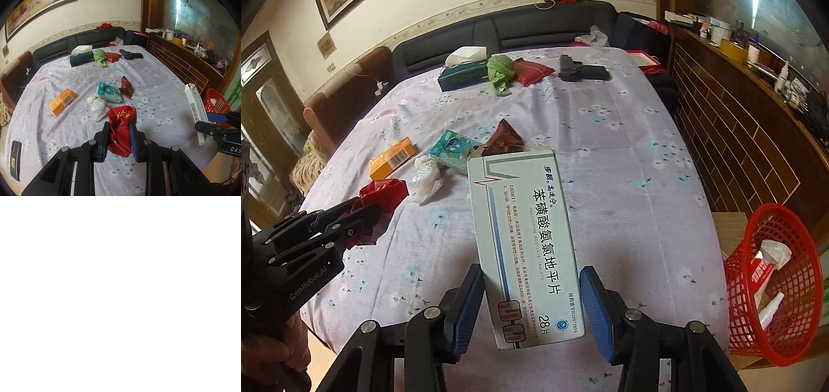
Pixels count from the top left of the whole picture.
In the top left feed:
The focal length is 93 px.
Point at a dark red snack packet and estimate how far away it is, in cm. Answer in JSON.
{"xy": [126, 89], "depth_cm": 28.3}
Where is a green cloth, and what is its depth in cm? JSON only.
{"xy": [100, 58], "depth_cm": 44.6}
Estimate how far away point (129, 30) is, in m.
1.206
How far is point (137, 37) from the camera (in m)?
1.110
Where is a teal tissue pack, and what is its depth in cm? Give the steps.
Position in the image: (109, 93)
Endpoints: (97, 88), (122, 98)
Span in pixels = sqrt((122 - 97)^2 + (98 - 88)^2) = 27 px
True span: about 8.1 cm
Distance from the camera = focal length * true span / span in pixels = 93 * 8.1 / 27 = 27.9 cm
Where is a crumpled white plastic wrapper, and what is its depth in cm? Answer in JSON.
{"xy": [98, 107], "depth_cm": 23.2}
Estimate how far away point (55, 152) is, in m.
0.170
